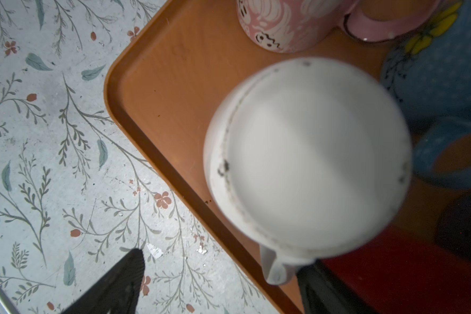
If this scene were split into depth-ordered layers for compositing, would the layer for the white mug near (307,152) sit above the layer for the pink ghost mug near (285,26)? Yes
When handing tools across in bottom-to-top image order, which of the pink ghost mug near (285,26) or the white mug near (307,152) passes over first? The white mug
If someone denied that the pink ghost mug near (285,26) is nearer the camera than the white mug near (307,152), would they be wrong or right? Right
